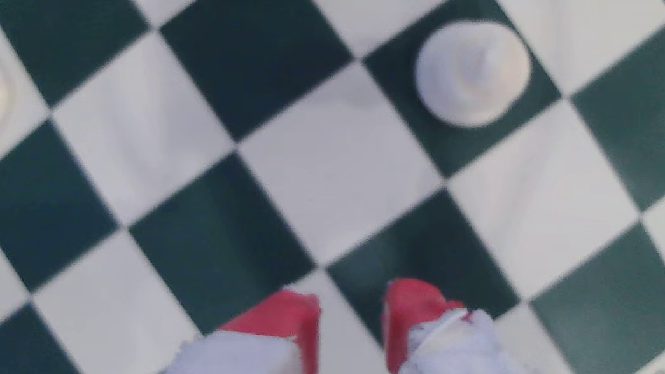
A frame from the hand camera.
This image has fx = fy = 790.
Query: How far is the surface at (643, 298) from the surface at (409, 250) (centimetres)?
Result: 6.5 cm
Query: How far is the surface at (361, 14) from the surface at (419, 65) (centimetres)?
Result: 2.0 cm
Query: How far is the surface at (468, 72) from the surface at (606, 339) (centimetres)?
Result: 9.8 cm
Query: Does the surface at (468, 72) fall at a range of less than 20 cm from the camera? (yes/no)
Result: yes
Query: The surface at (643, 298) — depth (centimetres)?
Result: 19.1 cm
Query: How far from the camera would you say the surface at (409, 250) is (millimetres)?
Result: 196 mm
